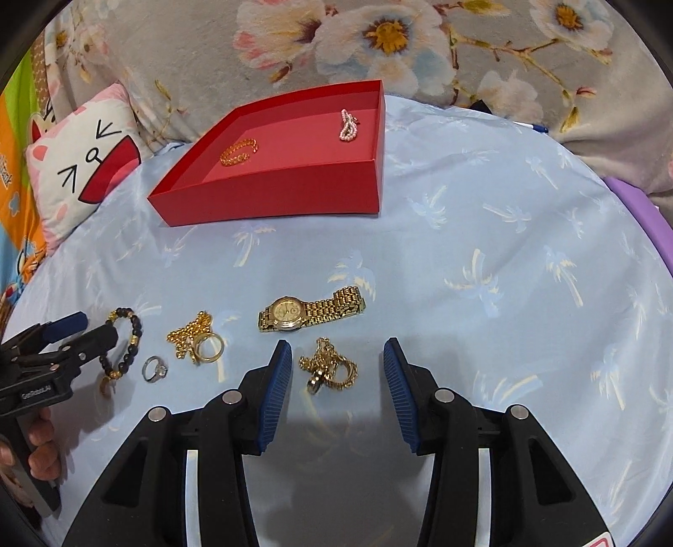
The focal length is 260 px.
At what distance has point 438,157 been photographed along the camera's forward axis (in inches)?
9.79

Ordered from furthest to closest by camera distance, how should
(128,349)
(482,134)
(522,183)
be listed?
(482,134)
(522,183)
(128,349)

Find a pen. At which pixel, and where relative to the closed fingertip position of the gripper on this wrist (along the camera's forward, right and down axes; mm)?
(533,126), offset (164, 341, -309)

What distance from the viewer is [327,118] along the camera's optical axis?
1.080 feet

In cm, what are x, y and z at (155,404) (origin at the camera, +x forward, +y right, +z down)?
(12.4, -11.8, 7.8)

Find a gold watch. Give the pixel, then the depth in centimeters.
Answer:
(311,314), 15.3 centimeters

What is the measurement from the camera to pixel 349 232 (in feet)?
0.656

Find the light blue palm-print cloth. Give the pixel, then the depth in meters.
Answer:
(504, 252), 0.168 meters

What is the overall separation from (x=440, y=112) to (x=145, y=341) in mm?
459

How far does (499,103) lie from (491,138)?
155 millimetres

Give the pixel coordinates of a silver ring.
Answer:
[153,370]

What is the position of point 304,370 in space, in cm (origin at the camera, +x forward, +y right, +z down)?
(13.4, -1.8, 4.7)

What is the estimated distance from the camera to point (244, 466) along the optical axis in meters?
0.101

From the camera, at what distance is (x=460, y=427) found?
6.2 cm

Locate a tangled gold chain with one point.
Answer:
(330,366)

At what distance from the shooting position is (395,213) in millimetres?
209

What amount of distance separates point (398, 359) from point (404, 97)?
1.446ft

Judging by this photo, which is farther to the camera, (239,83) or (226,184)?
(239,83)

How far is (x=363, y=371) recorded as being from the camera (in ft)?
0.426

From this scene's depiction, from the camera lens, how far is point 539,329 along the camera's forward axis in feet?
0.413

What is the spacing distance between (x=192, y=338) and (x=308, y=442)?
0.102m

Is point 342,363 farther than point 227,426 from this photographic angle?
Yes
